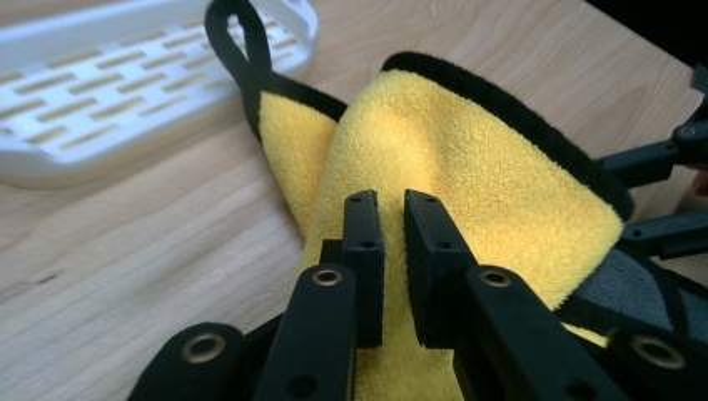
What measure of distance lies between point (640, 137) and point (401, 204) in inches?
9.53

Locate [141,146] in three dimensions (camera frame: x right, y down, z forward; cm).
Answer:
(-9.1, -2.3, 15.4)

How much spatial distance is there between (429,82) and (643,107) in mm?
254

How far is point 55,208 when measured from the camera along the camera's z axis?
0.460ft

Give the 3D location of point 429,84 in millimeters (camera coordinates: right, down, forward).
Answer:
(25, -38, 119)

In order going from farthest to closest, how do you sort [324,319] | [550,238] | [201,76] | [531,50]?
1. [531,50]
2. [201,76]
3. [550,238]
4. [324,319]

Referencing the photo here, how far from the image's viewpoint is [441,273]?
7.5 cm

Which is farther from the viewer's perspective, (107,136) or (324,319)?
(107,136)

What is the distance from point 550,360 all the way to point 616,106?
291 millimetres

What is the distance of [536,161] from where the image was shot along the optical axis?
123 millimetres

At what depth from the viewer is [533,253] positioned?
102 millimetres

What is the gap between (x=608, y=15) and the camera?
1.147 feet

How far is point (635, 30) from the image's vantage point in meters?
0.359

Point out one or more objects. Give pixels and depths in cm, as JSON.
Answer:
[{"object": "yellow cloth", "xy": [468, 141], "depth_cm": 12.5}]

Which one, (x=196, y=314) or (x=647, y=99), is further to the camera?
(x=647, y=99)

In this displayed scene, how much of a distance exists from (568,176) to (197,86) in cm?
16.2

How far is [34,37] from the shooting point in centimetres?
15.1

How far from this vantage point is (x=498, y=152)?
4.88 inches
